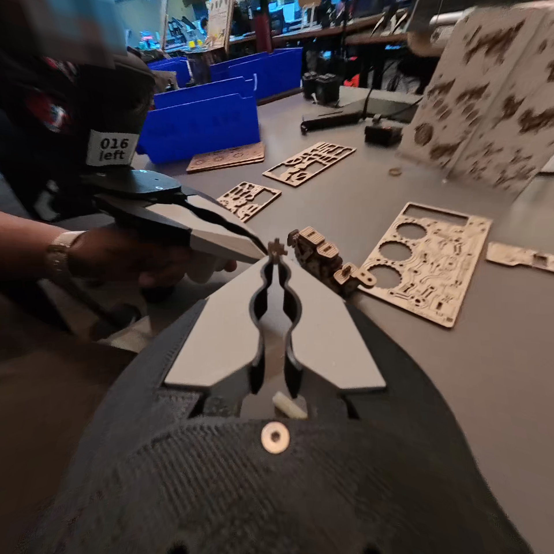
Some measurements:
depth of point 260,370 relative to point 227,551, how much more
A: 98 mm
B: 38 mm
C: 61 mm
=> B: 38 mm
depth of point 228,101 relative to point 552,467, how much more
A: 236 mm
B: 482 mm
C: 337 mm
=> C: 337 mm
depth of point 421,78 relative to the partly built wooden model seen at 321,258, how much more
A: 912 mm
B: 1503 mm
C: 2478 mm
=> B: 1503 mm
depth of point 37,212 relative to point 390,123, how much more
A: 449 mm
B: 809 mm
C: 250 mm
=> A: 449 mm
